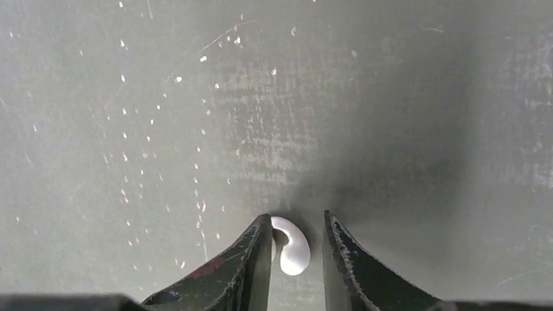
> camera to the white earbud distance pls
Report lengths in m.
0.157 m
